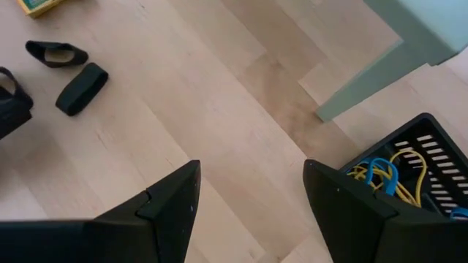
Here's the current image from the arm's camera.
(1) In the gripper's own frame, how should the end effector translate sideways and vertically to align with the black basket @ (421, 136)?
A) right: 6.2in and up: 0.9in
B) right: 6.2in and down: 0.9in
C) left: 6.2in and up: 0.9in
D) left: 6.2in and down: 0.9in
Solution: B
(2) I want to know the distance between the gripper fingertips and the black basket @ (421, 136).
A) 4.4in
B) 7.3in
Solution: B
